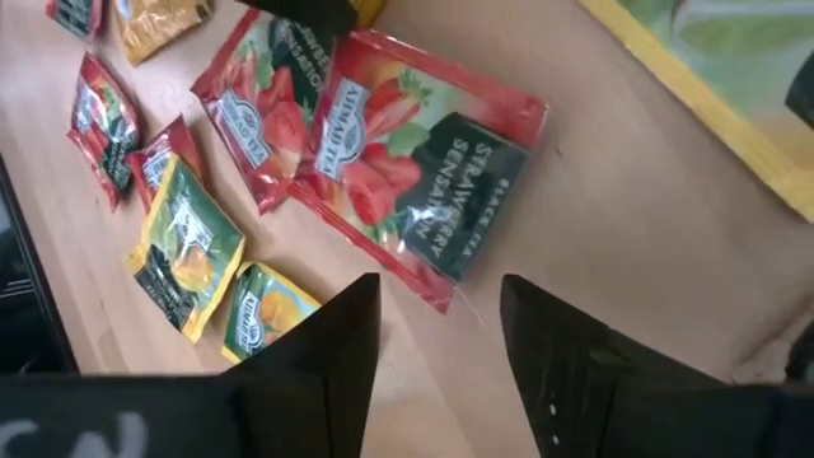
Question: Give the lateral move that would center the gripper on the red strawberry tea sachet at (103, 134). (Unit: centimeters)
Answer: left: 18.8

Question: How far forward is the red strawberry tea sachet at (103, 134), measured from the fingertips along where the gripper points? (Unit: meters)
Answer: 0.150

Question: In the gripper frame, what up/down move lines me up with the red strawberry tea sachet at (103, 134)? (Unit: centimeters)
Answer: up: 2.3

